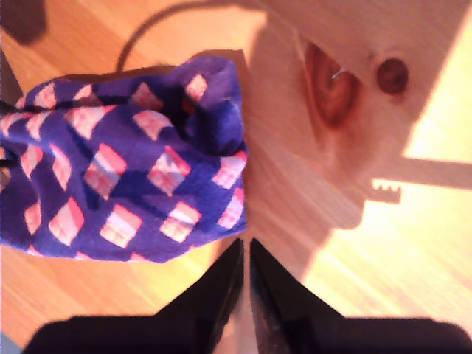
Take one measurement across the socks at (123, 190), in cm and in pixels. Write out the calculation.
Actual size ≈ 9.0 cm
Endpoints: (123, 79), (123, 260)
Size in the image = 260 − 79 = 181 px
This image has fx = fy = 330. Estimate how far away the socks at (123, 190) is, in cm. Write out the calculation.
Distance = focal length × actual size / size in the image = 330 × 9.0 / 181 = 16.4 cm
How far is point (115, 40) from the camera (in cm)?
17.9
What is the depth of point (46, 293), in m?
0.247
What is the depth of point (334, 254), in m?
0.183
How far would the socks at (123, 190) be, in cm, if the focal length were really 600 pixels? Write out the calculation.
Distance = focal length × actual size / size in the image = 600 × 9.0 / 181 = 29.8 cm
